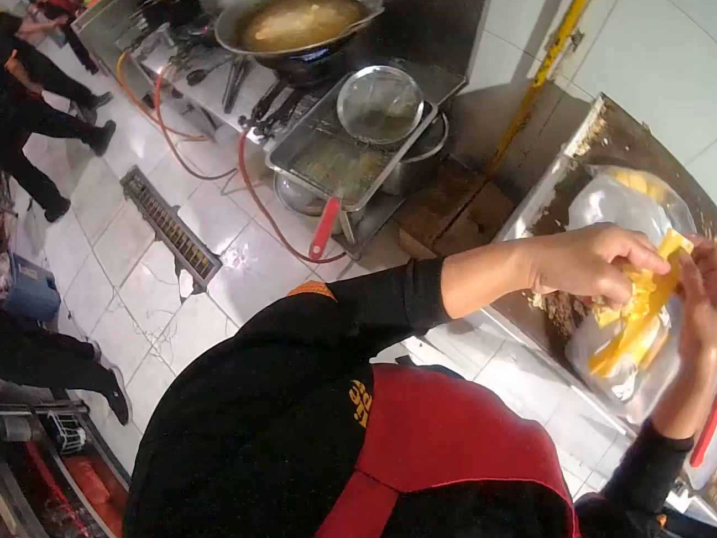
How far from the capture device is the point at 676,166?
46.1 centimetres

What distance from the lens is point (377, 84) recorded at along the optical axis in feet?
2.708

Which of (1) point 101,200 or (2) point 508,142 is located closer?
(2) point 508,142

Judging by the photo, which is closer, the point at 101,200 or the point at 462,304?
the point at 462,304

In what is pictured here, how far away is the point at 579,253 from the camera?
209 millimetres

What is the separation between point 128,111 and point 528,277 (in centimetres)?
255.6

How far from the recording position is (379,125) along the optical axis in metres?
0.825

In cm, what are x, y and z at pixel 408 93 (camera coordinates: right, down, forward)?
(12.3, -45.6, 79.7)

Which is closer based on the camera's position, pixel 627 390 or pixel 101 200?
pixel 627 390

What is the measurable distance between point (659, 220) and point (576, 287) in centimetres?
22.4

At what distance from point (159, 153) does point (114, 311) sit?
97.5cm

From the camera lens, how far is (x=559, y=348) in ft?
1.329

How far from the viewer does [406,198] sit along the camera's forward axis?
4.218 ft

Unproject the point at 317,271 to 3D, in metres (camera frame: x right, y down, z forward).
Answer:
(-0.173, 0.010, 1.425)

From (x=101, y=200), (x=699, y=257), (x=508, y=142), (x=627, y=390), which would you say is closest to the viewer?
(x=699, y=257)

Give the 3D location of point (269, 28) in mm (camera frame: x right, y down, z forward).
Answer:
(-268, -683, 775)

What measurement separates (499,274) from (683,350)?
7.80 inches

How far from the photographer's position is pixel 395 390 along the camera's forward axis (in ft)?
0.823

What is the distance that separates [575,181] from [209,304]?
146.1 centimetres

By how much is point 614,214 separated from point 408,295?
0.346 meters

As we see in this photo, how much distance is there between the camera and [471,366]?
1230mm

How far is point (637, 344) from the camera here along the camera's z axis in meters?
0.370

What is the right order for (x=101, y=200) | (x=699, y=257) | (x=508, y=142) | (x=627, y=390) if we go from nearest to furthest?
(x=699, y=257) → (x=627, y=390) → (x=508, y=142) → (x=101, y=200)
